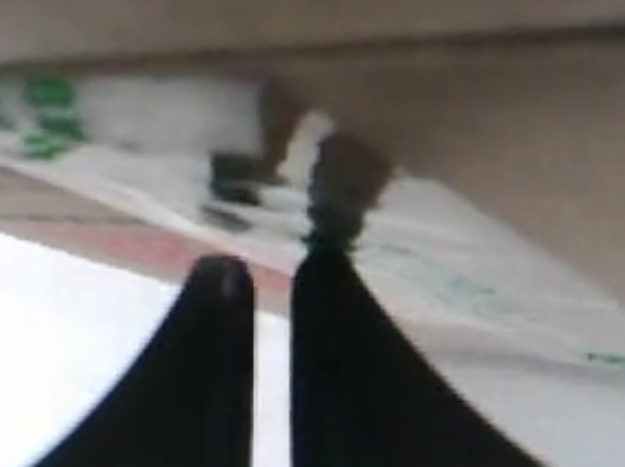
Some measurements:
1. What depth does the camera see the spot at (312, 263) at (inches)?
4.6 inches
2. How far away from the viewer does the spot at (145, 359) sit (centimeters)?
9.3 centimeters
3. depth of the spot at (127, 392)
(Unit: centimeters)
8.7 centimeters
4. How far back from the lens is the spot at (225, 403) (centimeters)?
8.7 centimeters
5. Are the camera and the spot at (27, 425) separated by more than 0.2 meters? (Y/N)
Y
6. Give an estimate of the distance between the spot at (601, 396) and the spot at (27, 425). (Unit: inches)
6.0 inches
